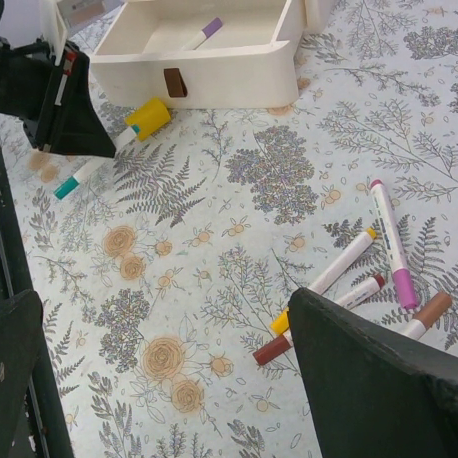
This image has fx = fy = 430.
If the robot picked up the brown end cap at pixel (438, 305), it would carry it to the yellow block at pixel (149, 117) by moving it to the left in the frame.
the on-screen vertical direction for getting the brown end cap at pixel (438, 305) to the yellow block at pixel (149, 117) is up
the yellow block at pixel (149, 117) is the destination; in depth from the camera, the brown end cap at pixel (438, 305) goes farther
